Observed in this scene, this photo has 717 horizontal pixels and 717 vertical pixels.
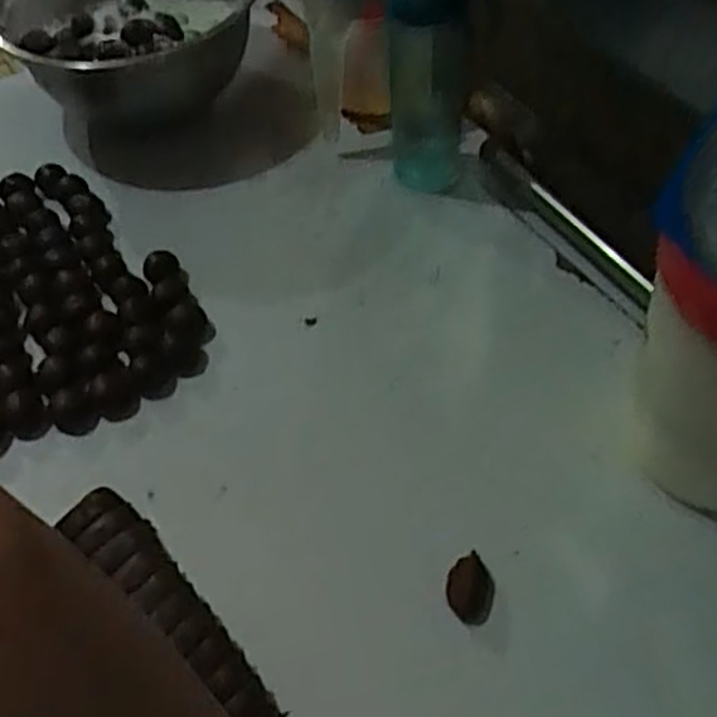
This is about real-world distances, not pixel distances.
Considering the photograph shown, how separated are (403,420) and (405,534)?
0.357 feet

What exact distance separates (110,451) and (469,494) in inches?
11.75

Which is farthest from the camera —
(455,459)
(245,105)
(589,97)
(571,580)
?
(245,105)

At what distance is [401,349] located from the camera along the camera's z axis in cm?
74.5

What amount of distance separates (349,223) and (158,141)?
0.987ft

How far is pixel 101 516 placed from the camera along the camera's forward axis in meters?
0.611

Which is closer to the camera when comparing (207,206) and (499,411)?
(499,411)

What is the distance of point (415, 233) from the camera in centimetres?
83.9

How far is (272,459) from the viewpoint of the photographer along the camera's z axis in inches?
26.66

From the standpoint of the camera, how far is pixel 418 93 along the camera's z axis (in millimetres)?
871

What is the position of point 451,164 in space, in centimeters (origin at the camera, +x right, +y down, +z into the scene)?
(10.3, -21.5, 88.3)

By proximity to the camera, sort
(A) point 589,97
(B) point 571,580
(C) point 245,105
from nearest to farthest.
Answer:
(B) point 571,580 → (A) point 589,97 → (C) point 245,105

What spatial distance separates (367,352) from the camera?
29.35 inches

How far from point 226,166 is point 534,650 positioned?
29.11 inches

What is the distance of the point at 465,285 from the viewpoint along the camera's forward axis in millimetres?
789

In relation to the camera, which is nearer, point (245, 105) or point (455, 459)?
point (455, 459)

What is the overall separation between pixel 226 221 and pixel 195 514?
0.332 m

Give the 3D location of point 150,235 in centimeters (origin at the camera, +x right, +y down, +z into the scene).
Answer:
(-21.6, -12.8, 82.9)

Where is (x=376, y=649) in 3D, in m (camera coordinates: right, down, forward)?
(0.012, 0.202, 0.576)

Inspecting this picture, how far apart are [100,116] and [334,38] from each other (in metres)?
0.283

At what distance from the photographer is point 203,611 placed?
589mm

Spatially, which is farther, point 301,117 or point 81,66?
point 301,117

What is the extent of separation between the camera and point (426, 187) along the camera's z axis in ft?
2.886
